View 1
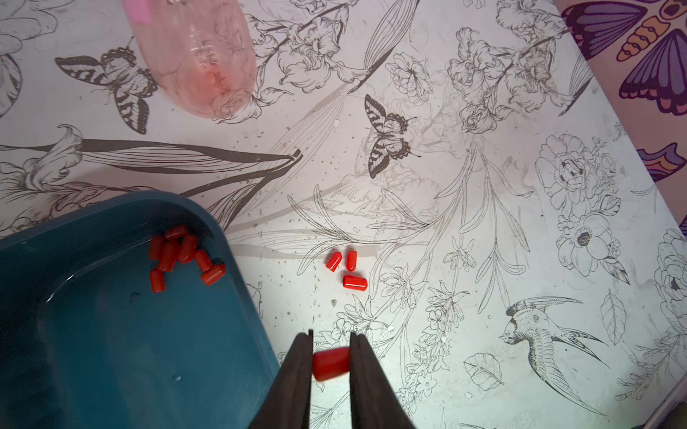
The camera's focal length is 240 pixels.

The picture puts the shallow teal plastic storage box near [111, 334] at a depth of 18.6 centimetres.
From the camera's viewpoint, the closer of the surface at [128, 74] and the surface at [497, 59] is the surface at [128, 74].
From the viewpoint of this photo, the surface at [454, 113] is 28.9 centimetres away.
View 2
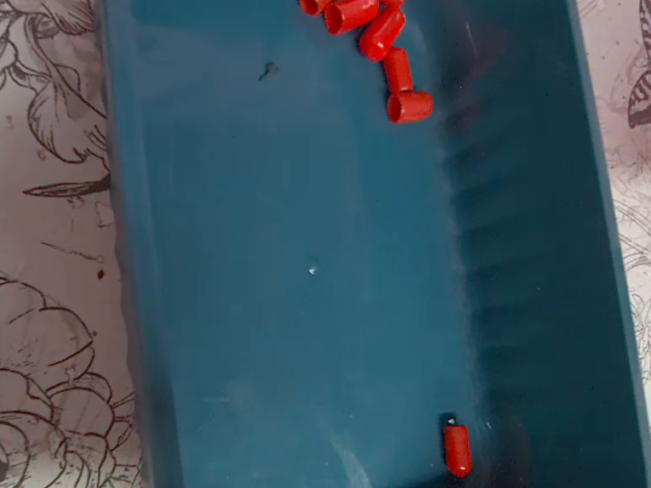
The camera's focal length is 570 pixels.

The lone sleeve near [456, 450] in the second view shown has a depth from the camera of 22.1 centimetres.
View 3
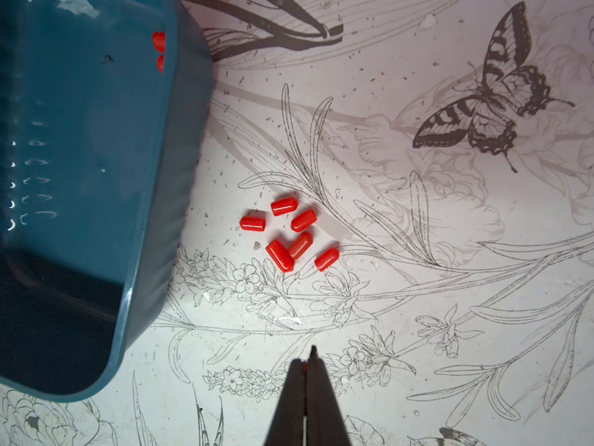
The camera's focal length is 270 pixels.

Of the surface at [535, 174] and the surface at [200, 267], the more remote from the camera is the surface at [200, 267].
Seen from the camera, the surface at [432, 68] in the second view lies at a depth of 25.2 centimetres.
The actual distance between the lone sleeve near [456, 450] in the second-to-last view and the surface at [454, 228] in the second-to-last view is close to 8.4 centimetres.
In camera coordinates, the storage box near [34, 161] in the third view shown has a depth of 21.2 centimetres.
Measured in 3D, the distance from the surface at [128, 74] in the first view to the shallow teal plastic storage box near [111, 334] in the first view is 21.1 centimetres.
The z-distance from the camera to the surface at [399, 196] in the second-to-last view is 23.7 centimetres.
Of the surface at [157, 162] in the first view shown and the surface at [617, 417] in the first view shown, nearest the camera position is the surface at [157, 162] in the first view shown.
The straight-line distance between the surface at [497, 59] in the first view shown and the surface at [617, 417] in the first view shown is 41.8 centimetres.
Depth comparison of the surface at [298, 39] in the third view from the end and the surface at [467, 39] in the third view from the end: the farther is the surface at [467, 39] in the third view from the end.
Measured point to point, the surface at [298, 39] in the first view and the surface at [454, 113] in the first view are 19.7 centimetres apart.
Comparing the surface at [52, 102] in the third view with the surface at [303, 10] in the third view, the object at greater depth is the surface at [52, 102] in the third view.
